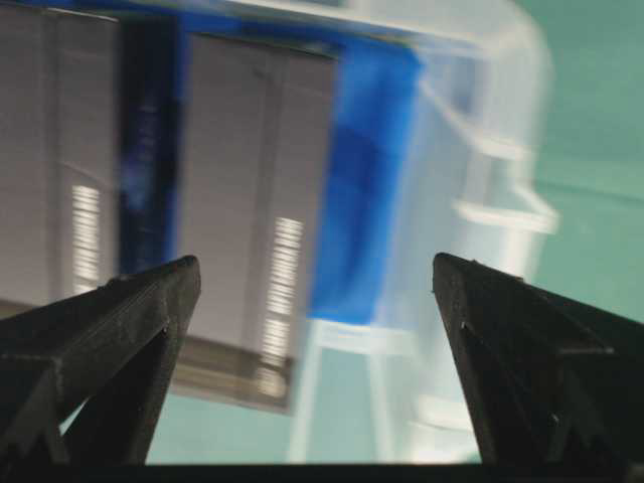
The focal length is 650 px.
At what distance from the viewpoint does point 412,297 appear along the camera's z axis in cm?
35.7

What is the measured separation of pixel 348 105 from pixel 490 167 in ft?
0.463

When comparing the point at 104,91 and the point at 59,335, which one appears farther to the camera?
the point at 104,91

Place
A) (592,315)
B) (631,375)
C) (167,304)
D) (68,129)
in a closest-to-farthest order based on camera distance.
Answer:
(631,375)
(592,315)
(167,304)
(68,129)

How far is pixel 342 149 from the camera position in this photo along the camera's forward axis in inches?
12.94

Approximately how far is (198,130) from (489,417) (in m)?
0.152

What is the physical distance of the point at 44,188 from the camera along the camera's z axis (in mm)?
244

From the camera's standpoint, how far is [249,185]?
0.239 m

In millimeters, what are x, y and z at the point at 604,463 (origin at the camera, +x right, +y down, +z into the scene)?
(37, 28, 85)

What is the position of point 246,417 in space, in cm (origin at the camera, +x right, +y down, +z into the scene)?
(-4.5, 10.5, 41.1)

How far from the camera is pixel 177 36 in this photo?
302 mm

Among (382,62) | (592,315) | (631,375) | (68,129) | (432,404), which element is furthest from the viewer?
(382,62)

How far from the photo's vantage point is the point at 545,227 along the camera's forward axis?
35.7 cm

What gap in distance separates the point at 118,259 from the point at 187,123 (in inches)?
2.44

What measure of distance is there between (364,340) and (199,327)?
144mm

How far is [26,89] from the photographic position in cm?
23.1

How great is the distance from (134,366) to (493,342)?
7.0 centimetres

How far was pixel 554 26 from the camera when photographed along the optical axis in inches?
12.68

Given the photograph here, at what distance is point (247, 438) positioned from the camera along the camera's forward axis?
0.417 m

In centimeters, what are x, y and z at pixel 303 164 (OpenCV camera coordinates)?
(-0.5, -3.1, 23.6)

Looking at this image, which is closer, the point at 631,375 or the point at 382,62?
the point at 631,375

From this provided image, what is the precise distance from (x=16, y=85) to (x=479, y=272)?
0.181 m

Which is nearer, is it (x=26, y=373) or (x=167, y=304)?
(x=26, y=373)
